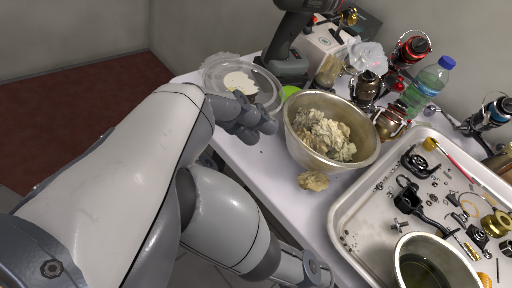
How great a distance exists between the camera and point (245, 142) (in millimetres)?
224

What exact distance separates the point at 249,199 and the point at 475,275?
0.472 metres

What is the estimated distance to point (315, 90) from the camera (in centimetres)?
56.7

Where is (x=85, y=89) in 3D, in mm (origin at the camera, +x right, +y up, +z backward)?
(-835, 267, -1472)

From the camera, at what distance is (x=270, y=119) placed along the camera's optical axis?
0.210 metres

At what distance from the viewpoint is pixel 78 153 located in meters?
1.247

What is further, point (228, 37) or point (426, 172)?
point (228, 37)

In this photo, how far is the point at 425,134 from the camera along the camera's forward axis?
679 mm

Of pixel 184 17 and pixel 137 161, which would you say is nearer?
pixel 137 161

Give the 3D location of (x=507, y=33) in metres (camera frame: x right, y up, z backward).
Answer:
(0.549, 0.241, -0.657)

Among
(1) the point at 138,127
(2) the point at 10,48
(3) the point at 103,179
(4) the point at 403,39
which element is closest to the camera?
(3) the point at 103,179

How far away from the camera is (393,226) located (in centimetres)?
49.1

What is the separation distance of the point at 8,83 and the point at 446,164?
68.08 inches

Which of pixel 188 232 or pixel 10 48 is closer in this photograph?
pixel 188 232

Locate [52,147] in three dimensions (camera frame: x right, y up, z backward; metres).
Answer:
(-0.834, -0.014, -1.232)

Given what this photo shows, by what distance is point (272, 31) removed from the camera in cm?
110.7

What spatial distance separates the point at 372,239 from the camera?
474mm

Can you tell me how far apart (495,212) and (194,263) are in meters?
0.920

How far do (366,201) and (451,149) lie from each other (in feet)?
0.970

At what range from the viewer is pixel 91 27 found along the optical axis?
1492 millimetres

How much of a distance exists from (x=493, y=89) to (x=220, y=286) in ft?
3.315

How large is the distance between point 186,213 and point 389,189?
1.750 ft

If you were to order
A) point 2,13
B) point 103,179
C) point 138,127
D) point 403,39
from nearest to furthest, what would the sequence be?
point 103,179
point 138,127
point 403,39
point 2,13
